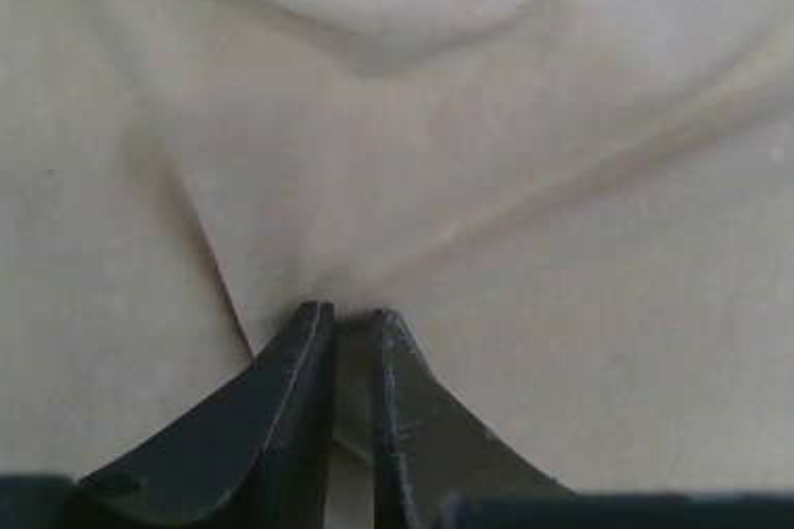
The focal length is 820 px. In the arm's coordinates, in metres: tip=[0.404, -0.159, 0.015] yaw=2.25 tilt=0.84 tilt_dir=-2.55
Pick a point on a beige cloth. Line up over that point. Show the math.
Beige cloth: pixel (588, 28)
Going straight down, the gripper lands at: (348, 320)
Offset right in the picture ≈ 0.044 m
Offset up in the picture ≈ 0.057 m
Picture right, in the arm's axes = (cos(yaw), sin(yaw)) = (cos(2.25), sin(2.25)) = (-0.628, 0.778)
Picture up, in the arm's axes = (-sin(yaw), cos(yaw)) = (-0.778, -0.628)
Move = offset right · picture right + offset up · picture up = 0.044 · (-0.628, 0.778) + 0.057 · (-0.778, -0.628) = (-0.072, -0.002) m
New position = tip + move = (0.404, -0.159) + (-0.072, -0.002) = (0.332, -0.161) m
Length of the move = √((-0.072)² + (-0.002)²) = 0.072 m
Lined up already (within 0.02 m)? 0.072 ≥ 0.02, so no
